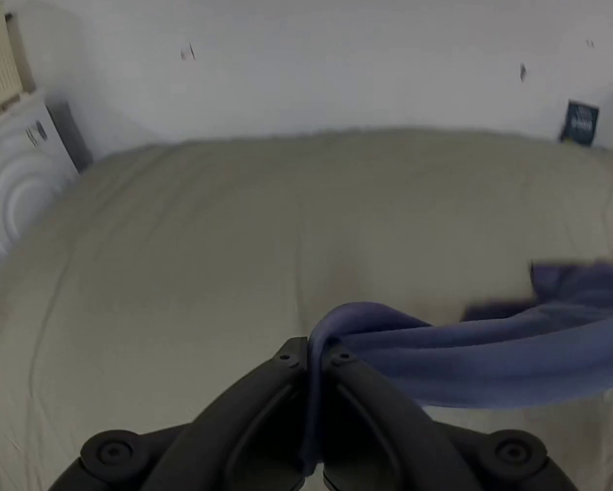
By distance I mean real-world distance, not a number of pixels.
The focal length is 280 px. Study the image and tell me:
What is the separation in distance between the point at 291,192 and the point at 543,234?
1.358 feet

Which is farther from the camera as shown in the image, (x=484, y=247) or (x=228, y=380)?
(x=484, y=247)

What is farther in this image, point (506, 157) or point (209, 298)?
point (506, 157)

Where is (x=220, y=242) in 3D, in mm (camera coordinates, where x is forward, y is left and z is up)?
(383, 122, 3)

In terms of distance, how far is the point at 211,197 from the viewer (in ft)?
1.512

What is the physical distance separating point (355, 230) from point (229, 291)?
18.3cm

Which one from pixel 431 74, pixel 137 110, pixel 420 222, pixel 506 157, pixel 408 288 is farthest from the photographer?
pixel 137 110

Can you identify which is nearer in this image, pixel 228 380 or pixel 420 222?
pixel 228 380

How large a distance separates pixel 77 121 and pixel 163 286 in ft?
3.483

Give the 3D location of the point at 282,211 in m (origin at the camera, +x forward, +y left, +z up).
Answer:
(0.418, 0.037, 0.052)

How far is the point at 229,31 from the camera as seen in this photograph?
23.44 inches

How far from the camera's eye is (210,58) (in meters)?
0.657

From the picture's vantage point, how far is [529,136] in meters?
0.543

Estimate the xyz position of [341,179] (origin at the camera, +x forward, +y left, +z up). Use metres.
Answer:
(0.457, -0.060, 0.110)

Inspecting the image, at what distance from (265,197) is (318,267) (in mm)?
169

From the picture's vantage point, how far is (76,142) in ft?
2.941

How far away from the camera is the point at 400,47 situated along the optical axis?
0.590 m

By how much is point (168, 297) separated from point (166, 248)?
0.302ft

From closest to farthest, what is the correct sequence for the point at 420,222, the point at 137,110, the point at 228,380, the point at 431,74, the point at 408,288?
1. the point at 228,380
2. the point at 408,288
3. the point at 420,222
4. the point at 431,74
5. the point at 137,110

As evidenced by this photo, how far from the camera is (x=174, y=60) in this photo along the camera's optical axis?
0.661m

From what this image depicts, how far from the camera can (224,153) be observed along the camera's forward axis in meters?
0.570

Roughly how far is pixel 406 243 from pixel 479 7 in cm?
71.4

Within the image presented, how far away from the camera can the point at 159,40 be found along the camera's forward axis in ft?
1.994
